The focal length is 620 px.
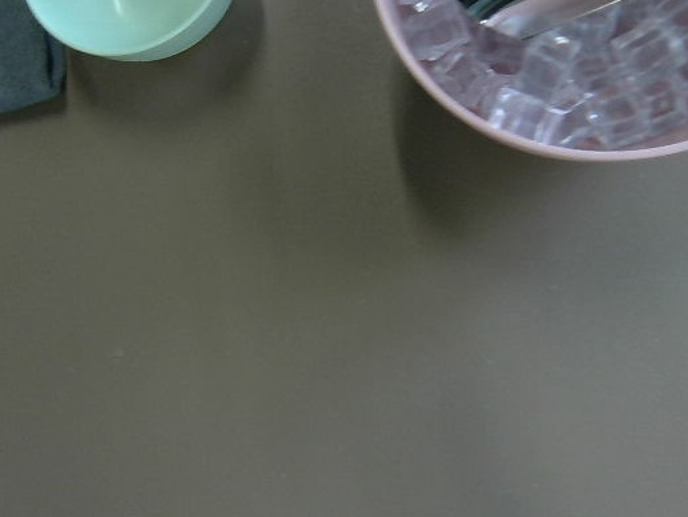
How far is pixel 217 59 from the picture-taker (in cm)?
38.8

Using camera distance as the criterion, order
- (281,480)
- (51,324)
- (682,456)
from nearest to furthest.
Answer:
(682,456)
(281,480)
(51,324)

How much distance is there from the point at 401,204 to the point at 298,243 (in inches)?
2.59

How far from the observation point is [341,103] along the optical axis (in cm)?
37.2

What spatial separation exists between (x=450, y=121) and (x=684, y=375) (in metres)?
0.187

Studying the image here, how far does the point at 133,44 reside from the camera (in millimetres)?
380

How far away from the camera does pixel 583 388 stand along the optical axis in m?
0.341

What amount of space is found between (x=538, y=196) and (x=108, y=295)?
0.888ft

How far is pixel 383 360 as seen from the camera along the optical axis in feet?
1.182

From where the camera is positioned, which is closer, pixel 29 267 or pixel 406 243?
pixel 406 243

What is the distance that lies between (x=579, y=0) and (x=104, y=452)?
1.211ft

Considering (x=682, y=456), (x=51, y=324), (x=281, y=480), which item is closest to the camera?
(x=682, y=456)

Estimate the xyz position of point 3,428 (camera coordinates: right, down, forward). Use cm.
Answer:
(-22.4, 11.2, 40.1)

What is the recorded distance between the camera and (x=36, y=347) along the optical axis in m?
0.399

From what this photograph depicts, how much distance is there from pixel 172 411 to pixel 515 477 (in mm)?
207

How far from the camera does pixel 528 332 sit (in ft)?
1.140

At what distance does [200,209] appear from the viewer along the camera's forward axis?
384mm

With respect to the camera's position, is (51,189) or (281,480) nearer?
(281,480)

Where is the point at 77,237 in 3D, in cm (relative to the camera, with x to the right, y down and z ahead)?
(-17.4, -1.3, 39.8)

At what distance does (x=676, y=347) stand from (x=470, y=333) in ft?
0.354

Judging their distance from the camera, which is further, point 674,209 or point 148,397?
point 148,397

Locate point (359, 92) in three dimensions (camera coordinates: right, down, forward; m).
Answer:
(0.010, -0.100, 0.370)

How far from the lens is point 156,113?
0.393 metres
